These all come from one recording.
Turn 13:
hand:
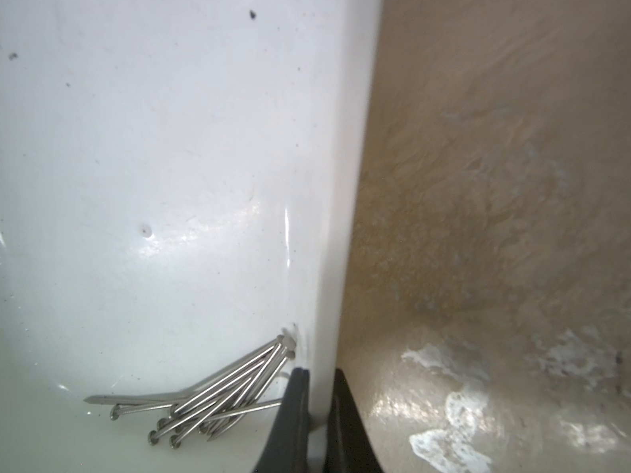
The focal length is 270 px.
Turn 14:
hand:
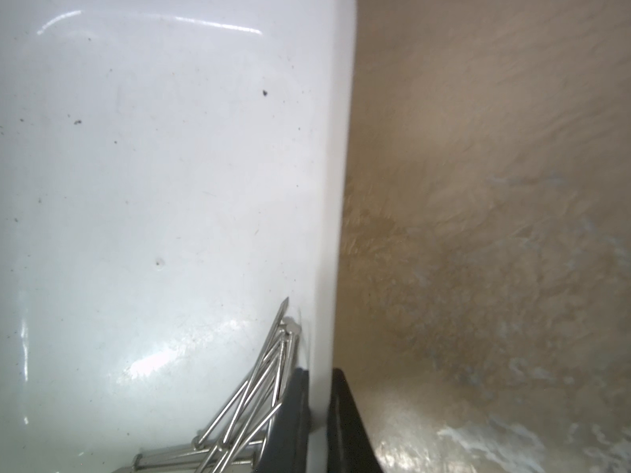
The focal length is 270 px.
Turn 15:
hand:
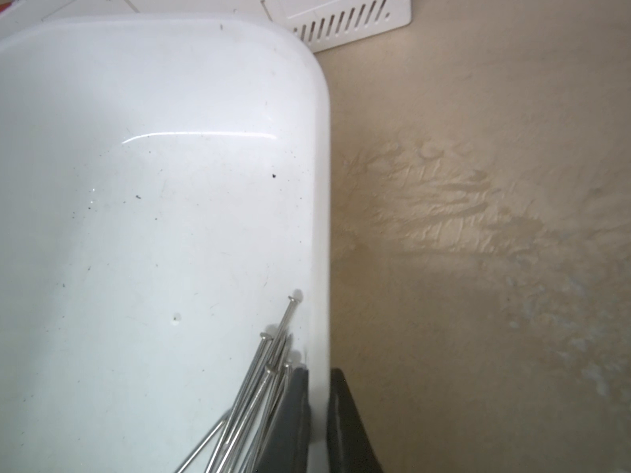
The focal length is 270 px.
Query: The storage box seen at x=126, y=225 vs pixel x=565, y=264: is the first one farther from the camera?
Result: yep
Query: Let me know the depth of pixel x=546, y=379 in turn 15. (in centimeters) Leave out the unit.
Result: 10.1
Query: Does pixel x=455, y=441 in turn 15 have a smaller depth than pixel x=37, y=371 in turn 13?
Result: yep
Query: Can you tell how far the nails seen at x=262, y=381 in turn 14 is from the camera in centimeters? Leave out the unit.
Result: 13.3
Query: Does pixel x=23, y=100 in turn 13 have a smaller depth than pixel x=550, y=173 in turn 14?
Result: nope
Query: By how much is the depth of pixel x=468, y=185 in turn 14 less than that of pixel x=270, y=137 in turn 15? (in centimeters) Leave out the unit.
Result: 4.8
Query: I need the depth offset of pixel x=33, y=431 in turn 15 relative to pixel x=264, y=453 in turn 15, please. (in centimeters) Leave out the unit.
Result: 7.4
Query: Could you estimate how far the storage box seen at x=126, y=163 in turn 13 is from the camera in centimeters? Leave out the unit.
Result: 12.6
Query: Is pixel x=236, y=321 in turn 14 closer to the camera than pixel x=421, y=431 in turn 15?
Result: nope
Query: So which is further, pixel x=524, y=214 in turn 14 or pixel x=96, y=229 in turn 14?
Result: pixel x=96, y=229 in turn 14
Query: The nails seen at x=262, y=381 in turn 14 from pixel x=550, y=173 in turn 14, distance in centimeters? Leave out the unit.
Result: 14.9
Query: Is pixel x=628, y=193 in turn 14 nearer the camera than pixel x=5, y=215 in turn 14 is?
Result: yep
